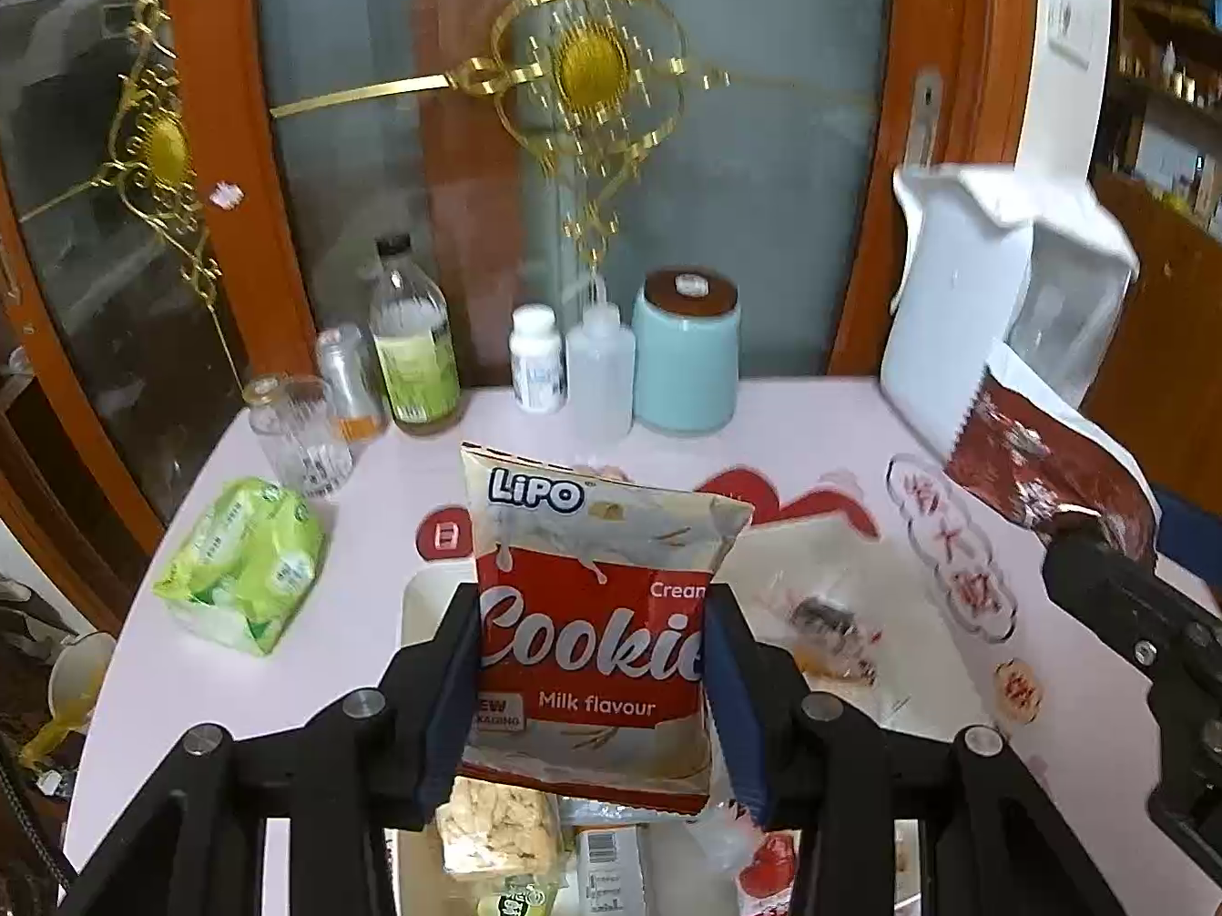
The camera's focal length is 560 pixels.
### For someone being photographed and looking back at this camera, is the green pack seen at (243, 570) on their left or right?
right

### If the arm must stay on the far side of the teal canister from the green pack, which side of the teal canister should it be on, left or right?
right

### To drag a selection box from the center of the green pack to the center of the teal canister in top-origin pixel coordinates, would the y displacement be negative or positive?
negative

